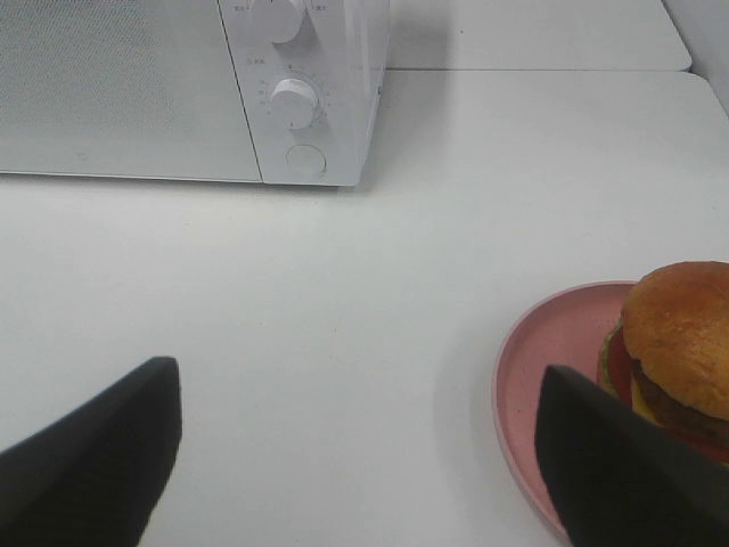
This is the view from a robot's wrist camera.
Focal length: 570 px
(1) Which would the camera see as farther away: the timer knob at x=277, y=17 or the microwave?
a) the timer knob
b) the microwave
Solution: b
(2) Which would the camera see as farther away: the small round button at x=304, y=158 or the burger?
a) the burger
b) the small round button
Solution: b
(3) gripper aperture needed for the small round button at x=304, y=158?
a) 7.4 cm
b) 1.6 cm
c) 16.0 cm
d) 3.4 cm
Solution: d
